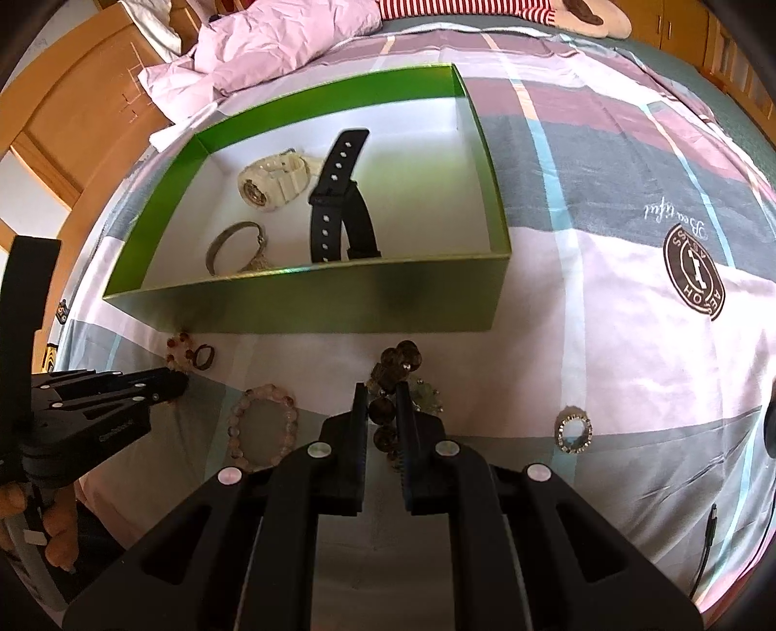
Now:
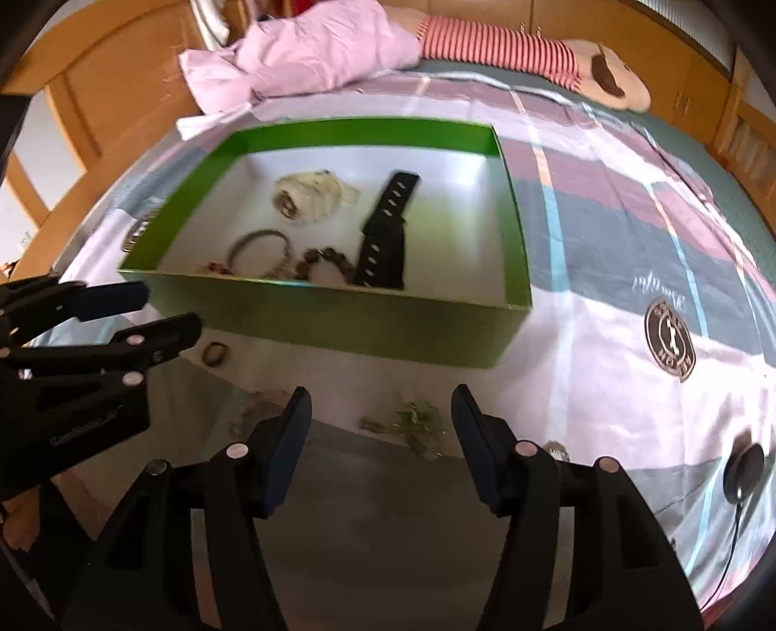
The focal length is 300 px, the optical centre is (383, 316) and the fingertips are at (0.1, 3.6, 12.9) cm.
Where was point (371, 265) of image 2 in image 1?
[325, 238]
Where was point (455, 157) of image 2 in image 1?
[423, 105]
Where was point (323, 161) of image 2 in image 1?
[288, 140]
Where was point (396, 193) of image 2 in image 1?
[343, 154]
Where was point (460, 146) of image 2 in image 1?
[425, 93]
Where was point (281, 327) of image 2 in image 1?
[257, 321]
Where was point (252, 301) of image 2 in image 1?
[229, 298]
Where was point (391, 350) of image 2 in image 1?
[371, 326]
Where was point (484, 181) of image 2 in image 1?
[457, 124]
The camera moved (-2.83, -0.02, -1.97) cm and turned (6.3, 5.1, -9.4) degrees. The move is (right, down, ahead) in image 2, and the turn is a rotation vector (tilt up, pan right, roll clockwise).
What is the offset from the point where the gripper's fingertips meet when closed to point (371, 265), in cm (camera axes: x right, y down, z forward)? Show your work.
In image 1: (325, 238)
Lens distortion: small
Corrected for the turn = (325, 238) rotated by (-6.3, -5.1, 9.4) degrees = (309, 261)
Disparity in x = 309 - 371 = -62 px
Pixels from centre = 309 - 383 = -74 px
Depth = (focal length * move right - pixels from centre * move ahead) / disparity = (300 * (-2.83) - (-74) * (-1.97)) / (-62) = (-849 - 145.78) / (-62) = -994.78 / (-62) = 16.0 cm
Right of the camera = (x - centre x) * depth / focal length = (371 - 383) * 16.0 / 300 = -0.6 cm
Down from the camera = (y - centre y) * depth / focal length = (265 - 316) * 16.0 / 300 = -2.7 cm
Offset = (right, down, depth) - fingertips = (-0.6, -2.7, 16.0) - (0.1, 3.6, 12.9) = (-0.7, -6.3, 3.1) cm
Would closing now pinch that exact spot? no
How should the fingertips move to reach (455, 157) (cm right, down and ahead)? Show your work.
In image 1: (423, 105)
Lens distortion: too large to triangulate
Depth: about 26.1 cm
Right of the camera: about 7.1 cm
Down from the camera: about -15.7 cm
Offset = (right, down, depth) - fingertips = (7.1, -15.7, 26.1) - (0.1, 3.6, 12.9) = (7.0, -19.3, 13.2) cm
Would closing now pinch that exact spot? no
